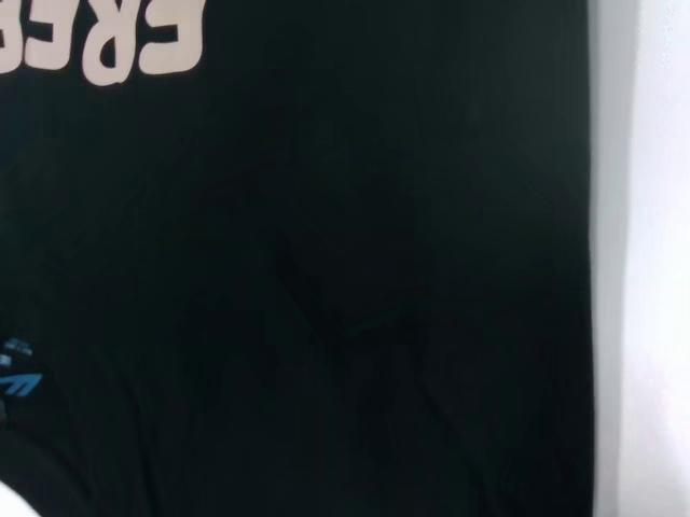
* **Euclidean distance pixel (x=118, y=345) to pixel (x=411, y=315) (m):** 0.13
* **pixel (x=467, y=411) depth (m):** 0.21
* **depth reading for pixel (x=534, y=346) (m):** 0.20
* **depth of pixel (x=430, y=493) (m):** 0.21
